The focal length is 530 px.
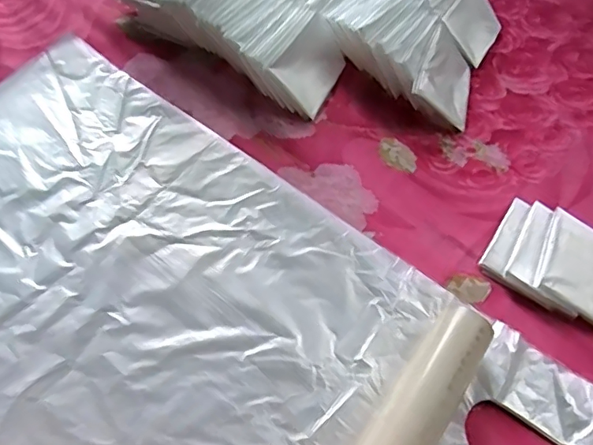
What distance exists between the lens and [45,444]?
1.069ft

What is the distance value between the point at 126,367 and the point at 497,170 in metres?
0.358

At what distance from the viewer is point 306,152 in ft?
1.546

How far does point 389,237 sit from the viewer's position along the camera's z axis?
0.439m

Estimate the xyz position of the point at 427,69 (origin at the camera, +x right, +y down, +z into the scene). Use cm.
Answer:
(12.2, -14.2, 49.4)

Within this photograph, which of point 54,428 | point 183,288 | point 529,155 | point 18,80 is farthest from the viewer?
point 529,155

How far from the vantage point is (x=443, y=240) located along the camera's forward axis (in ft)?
1.459

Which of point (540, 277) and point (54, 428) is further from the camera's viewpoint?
point (540, 277)

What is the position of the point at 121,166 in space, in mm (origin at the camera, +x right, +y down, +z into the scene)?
(-143, -46, 433)

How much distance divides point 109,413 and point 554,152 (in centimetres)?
44.6

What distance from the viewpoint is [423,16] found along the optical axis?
0.510 m

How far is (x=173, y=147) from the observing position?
0.450 metres

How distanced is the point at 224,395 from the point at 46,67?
1.072 feet

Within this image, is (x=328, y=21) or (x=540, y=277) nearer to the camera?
(x=540, y=277)

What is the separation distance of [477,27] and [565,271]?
10.77 inches

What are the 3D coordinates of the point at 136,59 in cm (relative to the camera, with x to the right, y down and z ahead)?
(-15.1, -15.3, 49.7)

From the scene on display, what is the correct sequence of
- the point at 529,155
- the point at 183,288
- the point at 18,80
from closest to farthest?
the point at 183,288, the point at 18,80, the point at 529,155

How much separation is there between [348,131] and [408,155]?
0.058 metres

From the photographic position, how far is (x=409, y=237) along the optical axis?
0.442 meters

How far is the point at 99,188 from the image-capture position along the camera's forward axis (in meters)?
0.421

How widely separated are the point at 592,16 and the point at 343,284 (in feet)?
1.548

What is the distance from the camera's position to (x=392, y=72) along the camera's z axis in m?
0.494

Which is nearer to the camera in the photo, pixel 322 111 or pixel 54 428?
pixel 54 428
